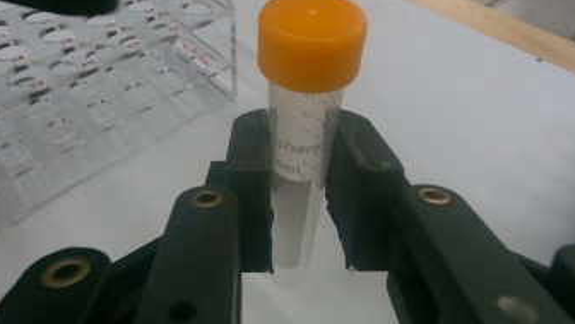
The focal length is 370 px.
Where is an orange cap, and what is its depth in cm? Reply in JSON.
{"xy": [314, 24], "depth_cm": 5.9}
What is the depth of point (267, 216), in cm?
7.8
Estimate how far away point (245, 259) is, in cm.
8.0
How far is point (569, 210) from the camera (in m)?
0.22
